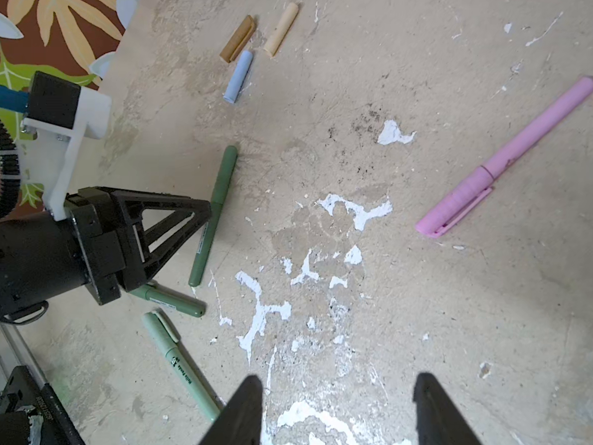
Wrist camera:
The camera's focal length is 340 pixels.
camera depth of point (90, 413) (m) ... 0.41
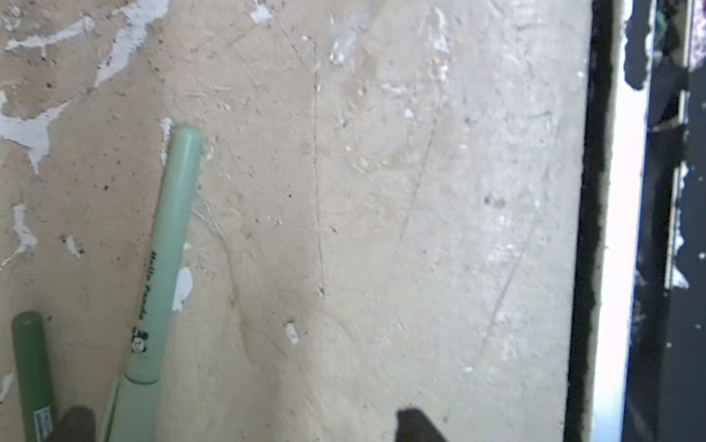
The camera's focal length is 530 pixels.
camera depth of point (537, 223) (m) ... 0.18
